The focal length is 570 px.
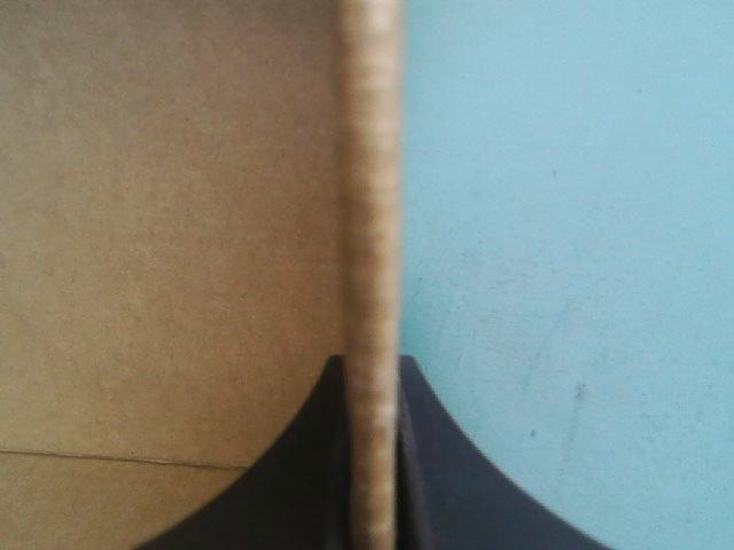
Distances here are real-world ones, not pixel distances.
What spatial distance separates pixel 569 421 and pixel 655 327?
8.1 centimetres

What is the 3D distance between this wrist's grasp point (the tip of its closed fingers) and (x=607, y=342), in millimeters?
278

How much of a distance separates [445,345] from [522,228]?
95mm

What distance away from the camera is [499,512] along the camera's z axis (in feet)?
0.220

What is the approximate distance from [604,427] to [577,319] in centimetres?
6.6

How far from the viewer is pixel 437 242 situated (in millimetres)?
384

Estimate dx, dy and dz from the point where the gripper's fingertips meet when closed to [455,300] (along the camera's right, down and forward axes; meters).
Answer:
(0.058, 0.002, 0.248)

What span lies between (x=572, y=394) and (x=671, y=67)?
246mm

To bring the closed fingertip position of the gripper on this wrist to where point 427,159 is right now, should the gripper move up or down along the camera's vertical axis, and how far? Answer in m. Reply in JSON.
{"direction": "up", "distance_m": 0.095}

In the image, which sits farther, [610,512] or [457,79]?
[457,79]

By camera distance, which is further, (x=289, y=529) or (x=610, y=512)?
(x=610, y=512)

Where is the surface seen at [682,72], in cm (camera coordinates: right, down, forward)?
(22.6, -12.5, 40.7)

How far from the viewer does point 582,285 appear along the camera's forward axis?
367 mm

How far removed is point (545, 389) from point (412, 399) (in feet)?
0.908

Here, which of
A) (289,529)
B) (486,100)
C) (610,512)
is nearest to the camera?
(289,529)

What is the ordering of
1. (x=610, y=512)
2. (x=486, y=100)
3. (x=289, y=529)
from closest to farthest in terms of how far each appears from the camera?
(x=289, y=529) < (x=610, y=512) < (x=486, y=100)

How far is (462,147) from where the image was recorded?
0.404 metres

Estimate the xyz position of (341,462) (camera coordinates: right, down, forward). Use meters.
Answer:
(-0.003, 0.030, 0.080)

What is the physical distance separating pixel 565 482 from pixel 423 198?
198 millimetres

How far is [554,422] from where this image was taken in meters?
0.343

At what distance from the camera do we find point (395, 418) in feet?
0.306

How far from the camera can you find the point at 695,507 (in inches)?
12.73

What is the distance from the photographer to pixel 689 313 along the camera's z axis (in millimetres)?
356

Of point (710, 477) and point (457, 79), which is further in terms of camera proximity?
point (457, 79)

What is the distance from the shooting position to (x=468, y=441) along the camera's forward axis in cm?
8.5

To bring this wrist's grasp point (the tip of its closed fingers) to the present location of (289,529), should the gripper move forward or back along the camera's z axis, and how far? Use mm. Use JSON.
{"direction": "back", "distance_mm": 61}

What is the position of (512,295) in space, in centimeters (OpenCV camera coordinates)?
(9.5, 3.0, 36.9)
